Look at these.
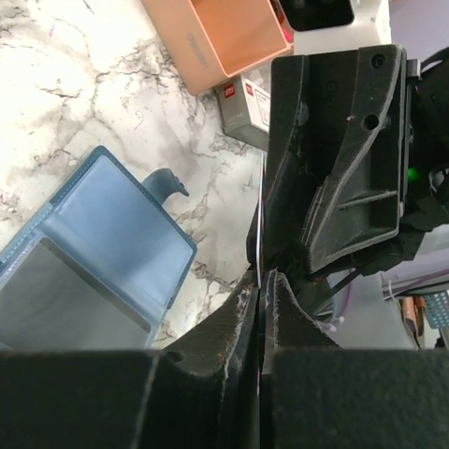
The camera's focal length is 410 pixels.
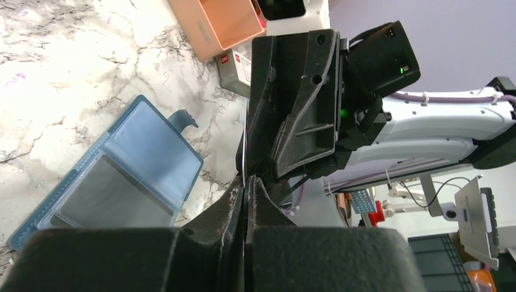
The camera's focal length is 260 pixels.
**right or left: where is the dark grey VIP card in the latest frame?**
left

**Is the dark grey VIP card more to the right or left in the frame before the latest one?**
left

